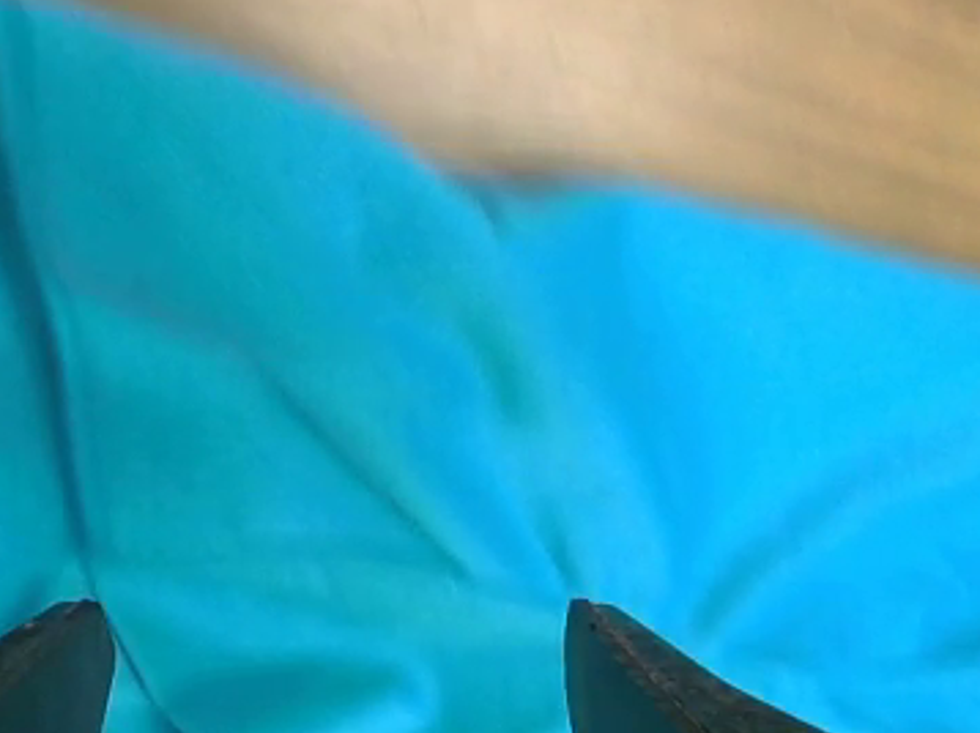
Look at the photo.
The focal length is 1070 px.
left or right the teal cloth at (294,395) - Left
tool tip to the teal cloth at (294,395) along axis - 7.8 cm
